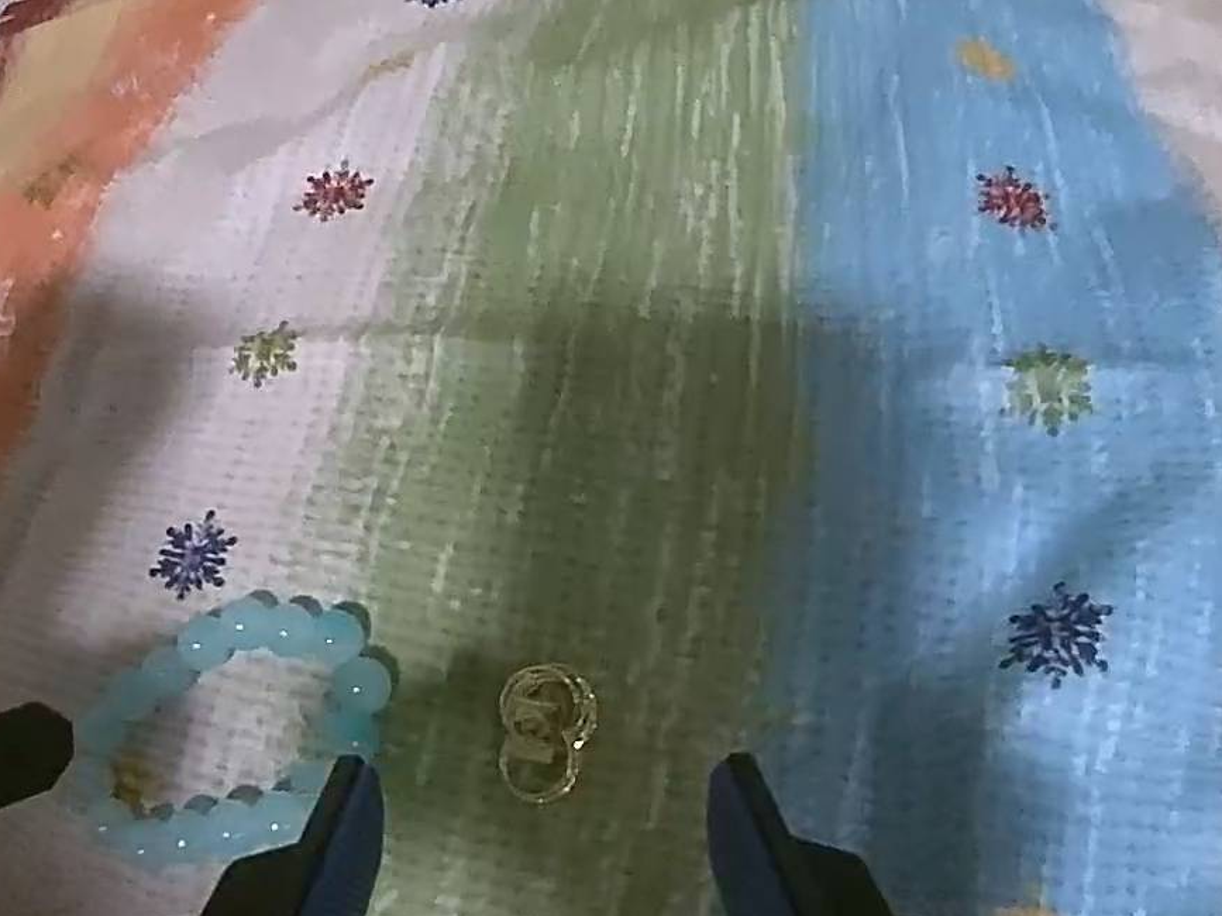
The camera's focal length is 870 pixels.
The breadth of the gold earrings is about 0.7 inches.
In the real world, the longest dimension of the gold earrings is about 1.1 inches.
